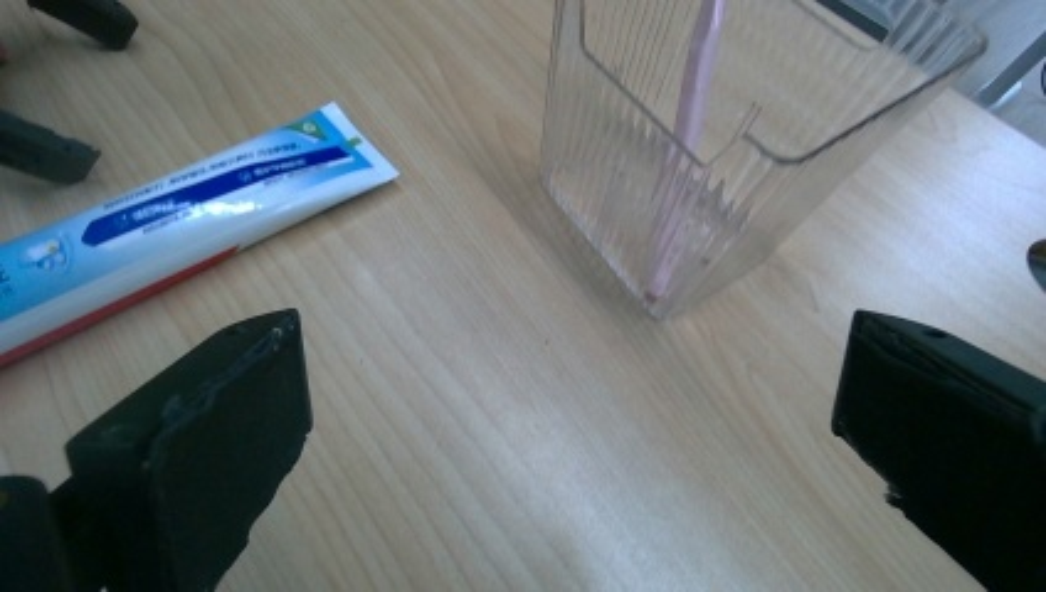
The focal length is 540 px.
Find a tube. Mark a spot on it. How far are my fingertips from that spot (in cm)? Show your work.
Where the fingertips would meet: pixel (564, 336), depth ≈ 11.2 cm
Tube: pixel (109, 255), depth ≈ 20.0 cm
Forward = object depth - fingertip depth = 20.0 - 11.2 = 8.8 cm
Right of the fingertips ≈ -16.4 cm
Down from the fingertips ≈ -2.4 cm
Straight-line distance = √(forward² + right² + down²) = √(8.8² + (-16.4)² + (-2.4)²) = 18.8 cm
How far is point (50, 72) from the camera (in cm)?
28.0
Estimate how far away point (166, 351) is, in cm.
21.1
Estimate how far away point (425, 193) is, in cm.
26.1
